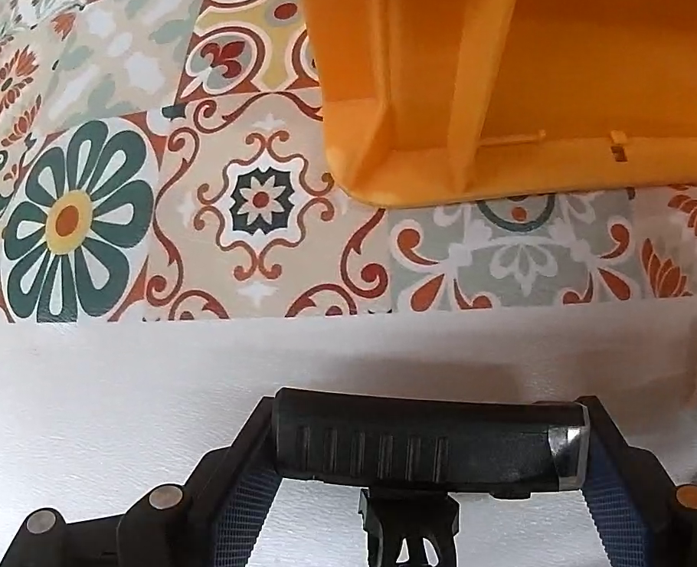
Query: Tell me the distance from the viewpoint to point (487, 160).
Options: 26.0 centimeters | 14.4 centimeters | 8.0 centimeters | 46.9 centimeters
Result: 14.4 centimeters
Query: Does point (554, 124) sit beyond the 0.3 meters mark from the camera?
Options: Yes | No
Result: No
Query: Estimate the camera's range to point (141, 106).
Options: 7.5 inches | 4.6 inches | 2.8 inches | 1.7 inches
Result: 7.5 inches
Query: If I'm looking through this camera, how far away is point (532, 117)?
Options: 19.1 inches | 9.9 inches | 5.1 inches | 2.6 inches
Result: 5.1 inches
